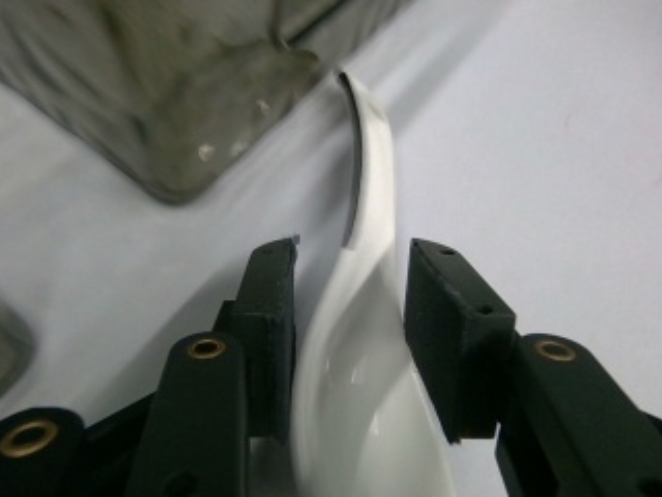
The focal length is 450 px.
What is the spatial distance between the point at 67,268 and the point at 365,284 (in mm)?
73

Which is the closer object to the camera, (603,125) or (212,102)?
(212,102)

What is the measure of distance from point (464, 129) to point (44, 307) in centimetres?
13.4

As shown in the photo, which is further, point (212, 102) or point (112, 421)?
point (212, 102)

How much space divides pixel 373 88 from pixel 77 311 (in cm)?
11.3

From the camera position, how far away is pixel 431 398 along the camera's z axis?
0.09 meters

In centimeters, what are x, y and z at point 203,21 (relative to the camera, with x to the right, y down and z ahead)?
(-2.2, -4.0, 7.8)

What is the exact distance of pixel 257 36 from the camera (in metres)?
0.10

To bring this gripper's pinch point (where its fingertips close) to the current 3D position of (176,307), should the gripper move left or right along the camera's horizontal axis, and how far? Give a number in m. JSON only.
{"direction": "left", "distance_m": 0.042}

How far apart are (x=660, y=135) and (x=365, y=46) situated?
11.5 cm

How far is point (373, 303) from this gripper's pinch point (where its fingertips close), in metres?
0.01

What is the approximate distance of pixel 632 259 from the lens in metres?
0.14

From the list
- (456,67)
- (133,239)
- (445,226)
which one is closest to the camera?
(133,239)

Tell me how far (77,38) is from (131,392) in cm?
7.3

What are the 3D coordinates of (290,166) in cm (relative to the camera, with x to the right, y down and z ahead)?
(-1.2, -2.4, 13.3)

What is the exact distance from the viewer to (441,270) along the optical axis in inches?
3.32

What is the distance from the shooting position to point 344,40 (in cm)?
14.1

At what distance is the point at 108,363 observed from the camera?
0.327 feet

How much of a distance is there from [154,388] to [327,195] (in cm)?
6.8

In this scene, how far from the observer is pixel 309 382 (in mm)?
87

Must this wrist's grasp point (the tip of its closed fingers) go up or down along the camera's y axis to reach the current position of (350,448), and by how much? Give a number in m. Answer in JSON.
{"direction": "down", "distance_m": 0.032}

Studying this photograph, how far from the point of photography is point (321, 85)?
14.8cm

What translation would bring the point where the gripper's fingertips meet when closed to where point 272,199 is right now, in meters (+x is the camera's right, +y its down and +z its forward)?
(-0.022, -0.021, 0.013)

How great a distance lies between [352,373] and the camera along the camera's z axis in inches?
3.68

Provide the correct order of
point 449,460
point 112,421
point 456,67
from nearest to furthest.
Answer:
point 112,421 → point 449,460 → point 456,67

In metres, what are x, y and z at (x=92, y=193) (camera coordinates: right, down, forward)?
(-0.064, -0.015, 0.117)
